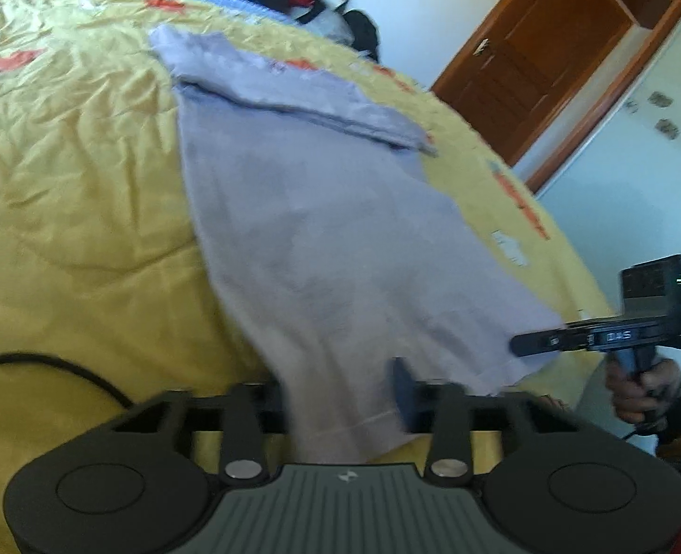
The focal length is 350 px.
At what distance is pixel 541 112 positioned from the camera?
6.677 ft

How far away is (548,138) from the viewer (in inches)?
84.85

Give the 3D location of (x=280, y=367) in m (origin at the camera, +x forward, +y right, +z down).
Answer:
(0.141, -0.025, 0.037)

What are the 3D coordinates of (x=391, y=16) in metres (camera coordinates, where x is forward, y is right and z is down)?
(1.727, 0.310, -1.622)

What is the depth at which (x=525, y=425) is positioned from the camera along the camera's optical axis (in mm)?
69

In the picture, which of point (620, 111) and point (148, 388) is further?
point (620, 111)

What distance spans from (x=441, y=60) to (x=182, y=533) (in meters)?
2.486

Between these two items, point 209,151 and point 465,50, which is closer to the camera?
point 209,151

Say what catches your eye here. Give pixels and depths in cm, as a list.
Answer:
- lavender shirt (314, 214): 23.3 cm
- yellow quilt (70, 180): 14.4 cm
- brown wooden door (529, 58): 179.7 cm

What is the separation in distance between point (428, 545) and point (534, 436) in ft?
0.125

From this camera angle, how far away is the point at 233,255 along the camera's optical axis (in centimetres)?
17.2

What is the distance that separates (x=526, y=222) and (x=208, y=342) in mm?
577

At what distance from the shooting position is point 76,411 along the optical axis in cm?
9.1

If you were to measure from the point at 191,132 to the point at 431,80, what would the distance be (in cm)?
229.2

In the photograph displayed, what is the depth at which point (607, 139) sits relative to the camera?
1.123 m

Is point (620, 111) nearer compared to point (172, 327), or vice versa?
point (172, 327)

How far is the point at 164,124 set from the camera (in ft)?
0.704

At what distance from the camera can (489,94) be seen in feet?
6.672
